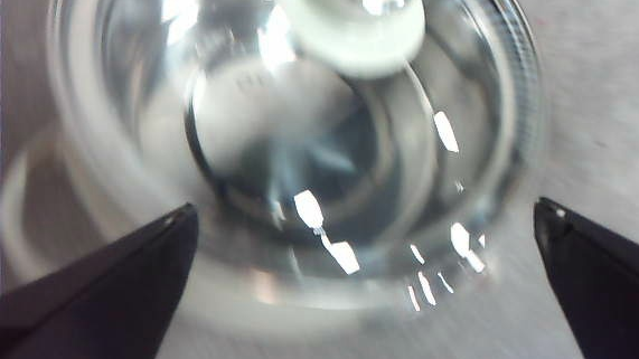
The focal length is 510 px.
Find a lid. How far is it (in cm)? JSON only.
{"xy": [398, 116], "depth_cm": 36.9}
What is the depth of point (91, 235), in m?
0.307
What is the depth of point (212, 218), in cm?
30.4
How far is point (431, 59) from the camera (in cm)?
36.1
